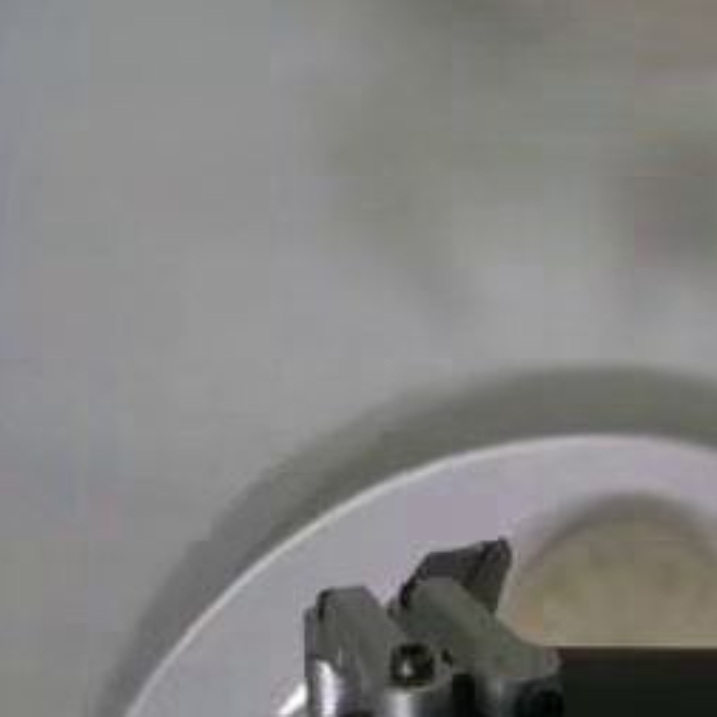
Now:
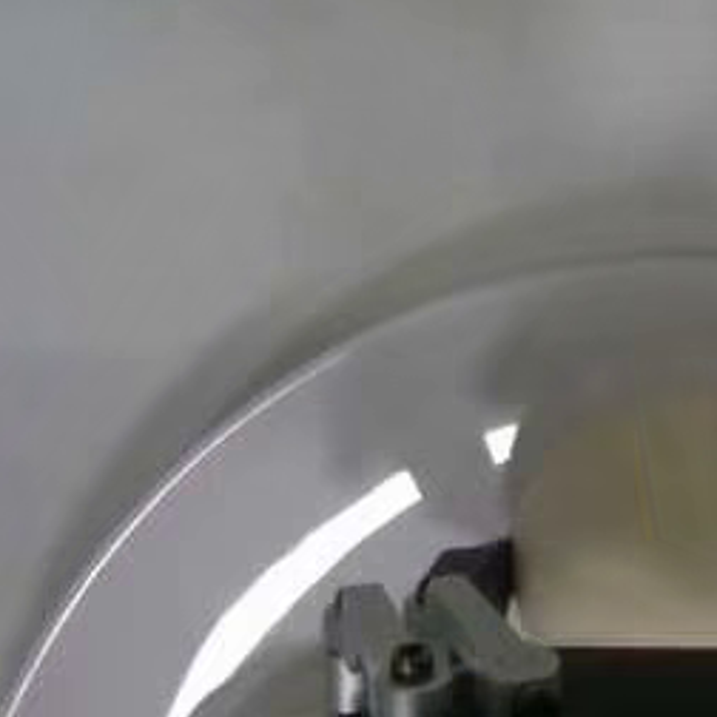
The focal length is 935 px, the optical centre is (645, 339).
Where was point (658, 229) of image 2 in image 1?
[629, 403]
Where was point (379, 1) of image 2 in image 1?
[434, 216]
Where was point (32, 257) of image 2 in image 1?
[155, 390]
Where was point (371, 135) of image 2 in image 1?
[419, 316]
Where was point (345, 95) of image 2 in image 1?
[402, 285]
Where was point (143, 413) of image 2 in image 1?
[226, 516]
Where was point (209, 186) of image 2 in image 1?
[293, 346]
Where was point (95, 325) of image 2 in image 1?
[197, 446]
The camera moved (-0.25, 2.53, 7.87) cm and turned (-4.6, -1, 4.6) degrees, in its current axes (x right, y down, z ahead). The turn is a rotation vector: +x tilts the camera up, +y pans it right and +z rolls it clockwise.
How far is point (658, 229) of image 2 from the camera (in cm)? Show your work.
In image 1: (629, 403)
Lens distortion: small
Corrected for the turn = (629, 403) rotated by (4.6, 1, -4.6) degrees = (647, 328)
Parallax in y = 328 - 229 = 99 px
Pixels from centre = 328 - 339 = -11 px
Depth = (focal length · move down - pixels from centre · move ahead) / parallax = (935 · 2.53 - (-11) · 7.87) / 99 = (2365.55 - (-86.57)) / 99 = 2452.12 / 99 = 24.8 cm
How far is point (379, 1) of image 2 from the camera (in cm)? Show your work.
In image 1: (434, 216)
Lens distortion: small
Corrected for the turn = (434, 216) rotated by (4.6, 1, -4.6) degrees = (436, 156)
Parallax in y = 156 - 1 = 155 px
Pixels from centre = 156 - 339 = -183 px
Depth = (focal length · move down - pixels from centre · move ahead) / parallax = (935 · 2.53 - (-183) · 7.87) / 155 = (2365.55 - (-1440.21)) / 155 = 3805.76 / 155 = 24.6 cm
